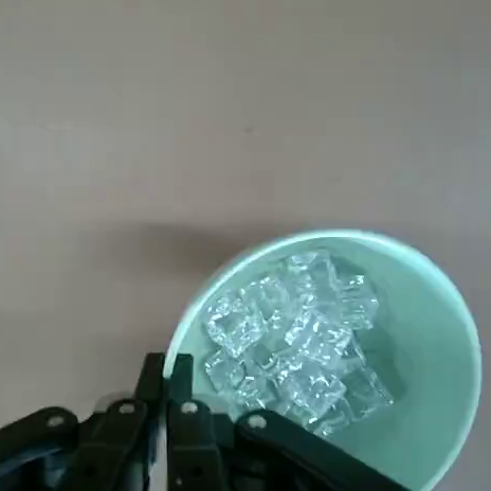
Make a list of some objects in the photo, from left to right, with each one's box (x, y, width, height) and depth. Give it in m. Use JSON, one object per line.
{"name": "clear ice cube", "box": [204, 293, 63, 65], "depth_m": 0.178}
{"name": "clear ice cube", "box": [204, 349, 43, 44], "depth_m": 0.180}
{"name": "clear ice cube", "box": [235, 372, 42, 38], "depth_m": 0.183}
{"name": "clear ice cube", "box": [240, 274, 50, 46], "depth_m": 0.179}
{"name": "clear ice cube", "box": [277, 364, 69, 54], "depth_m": 0.183}
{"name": "clear ice cube", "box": [284, 309, 68, 59], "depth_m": 0.182}
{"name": "clear ice cube", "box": [285, 250, 53, 60], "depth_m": 0.177}
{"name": "clear ice cube", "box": [309, 399, 42, 39], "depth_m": 0.181}
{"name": "clear ice cube", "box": [337, 275, 42, 55], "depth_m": 0.177}
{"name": "clear ice cube", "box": [343, 367, 51, 54], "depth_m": 0.179}

